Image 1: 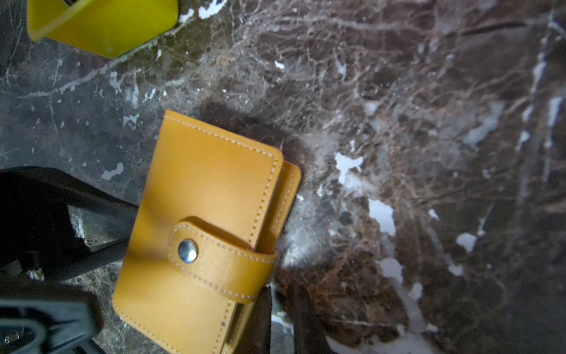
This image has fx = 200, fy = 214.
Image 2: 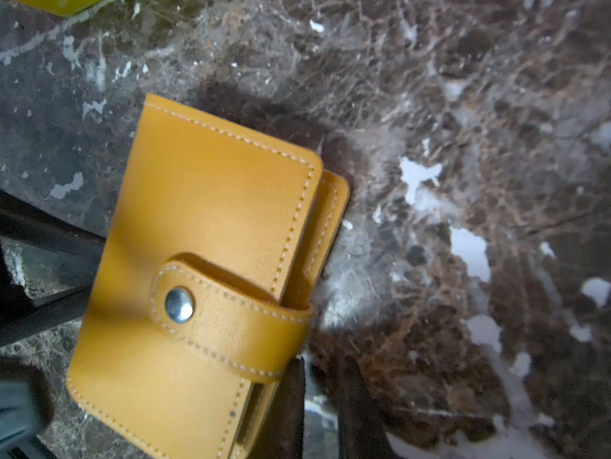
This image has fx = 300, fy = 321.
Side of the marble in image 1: right.
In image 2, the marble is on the right.
